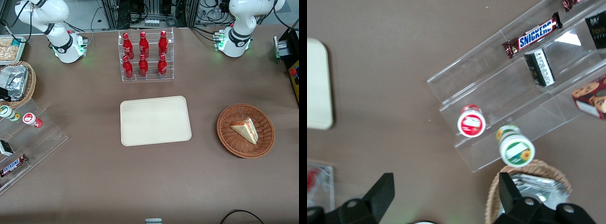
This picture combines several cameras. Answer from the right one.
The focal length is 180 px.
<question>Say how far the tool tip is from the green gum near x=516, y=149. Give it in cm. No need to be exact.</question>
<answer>18</answer>
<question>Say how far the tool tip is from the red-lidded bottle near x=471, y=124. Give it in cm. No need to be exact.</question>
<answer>21</answer>
